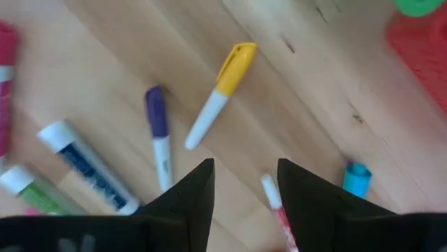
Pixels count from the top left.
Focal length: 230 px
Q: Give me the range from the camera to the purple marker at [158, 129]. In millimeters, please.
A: Looks like 164 millimeters.
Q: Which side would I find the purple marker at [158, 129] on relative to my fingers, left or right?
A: Hmm, left.
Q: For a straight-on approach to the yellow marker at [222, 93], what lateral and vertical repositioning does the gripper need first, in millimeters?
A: I'd say 12 millimeters left and 23 millimeters up.
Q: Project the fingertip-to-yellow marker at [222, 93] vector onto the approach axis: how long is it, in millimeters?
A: 57 millimeters forward.
